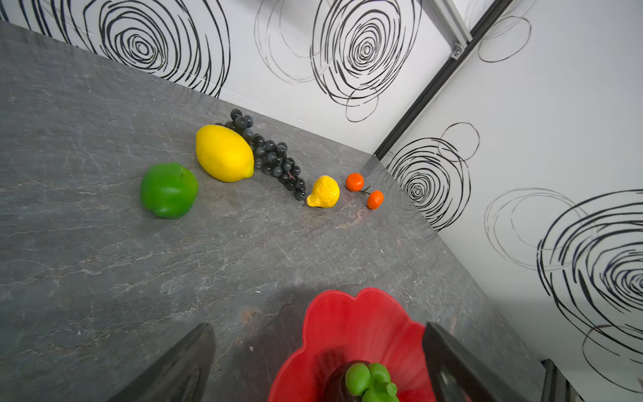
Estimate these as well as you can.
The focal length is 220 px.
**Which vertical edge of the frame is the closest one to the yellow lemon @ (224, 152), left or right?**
left

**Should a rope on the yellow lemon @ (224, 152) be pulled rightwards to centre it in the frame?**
yes

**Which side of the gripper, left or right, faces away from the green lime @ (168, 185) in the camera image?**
right

